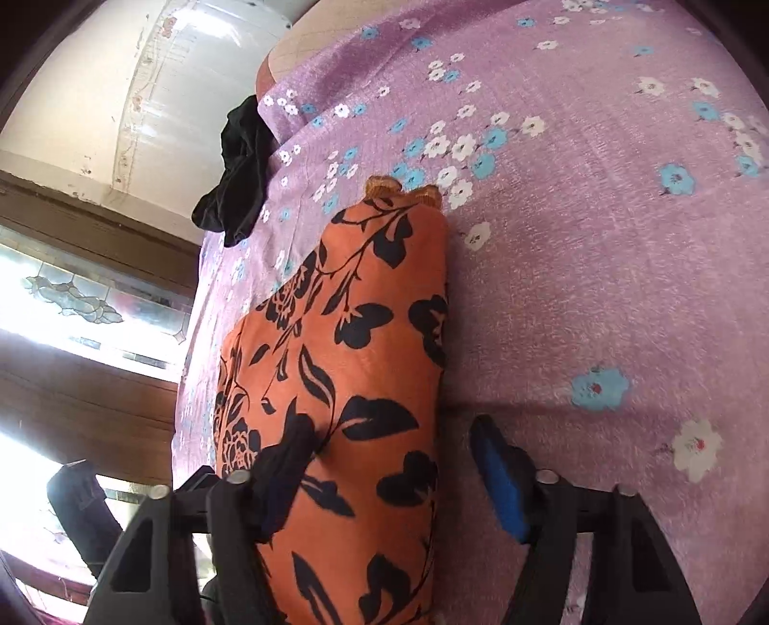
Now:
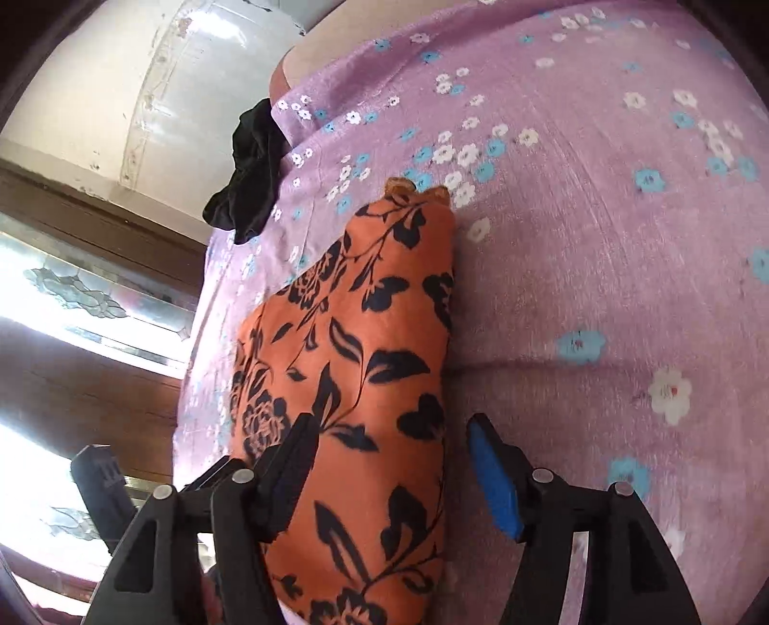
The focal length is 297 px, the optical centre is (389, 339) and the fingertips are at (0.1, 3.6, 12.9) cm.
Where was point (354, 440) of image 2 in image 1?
[327, 499]
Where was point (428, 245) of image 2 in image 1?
[416, 261]
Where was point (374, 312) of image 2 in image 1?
[350, 347]
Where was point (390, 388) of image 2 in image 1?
[368, 446]
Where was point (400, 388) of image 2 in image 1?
[381, 446]
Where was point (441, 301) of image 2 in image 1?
[432, 331]
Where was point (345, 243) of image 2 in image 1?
[320, 254]
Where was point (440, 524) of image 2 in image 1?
[426, 586]
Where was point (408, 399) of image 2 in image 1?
[391, 460]
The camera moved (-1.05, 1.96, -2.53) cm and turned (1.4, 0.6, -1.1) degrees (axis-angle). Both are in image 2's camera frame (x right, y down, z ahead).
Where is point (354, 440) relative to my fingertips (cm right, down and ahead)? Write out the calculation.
Match in image 1: (327, 499)
Lens distortion: too large to triangulate
Estimated depth: about 12.6 cm
Right of the camera: about -1.6 cm
Down from the camera: about 4.5 cm
From the fingertips = (right, down, depth) - fingertips = (-1.6, 4.5, 12.6) - (0.1, 3.6, 12.9) = (-1.7, 0.9, -0.3) cm
If I closed now, would that point be between the fingertips? yes
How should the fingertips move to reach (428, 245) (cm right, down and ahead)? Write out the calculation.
Match in image 1: (416, 261)
Lens distortion: too large to triangulate
Estimated depth: about 15.6 cm
Right of the camera: about 2.1 cm
Down from the camera: about -5.1 cm
From the fingertips = (right, down, depth) - fingertips = (2.1, -5.1, 15.6) - (0.1, 3.6, 12.9) = (2.0, -8.7, 2.7) cm
If I closed now, would that point be between the fingertips? no
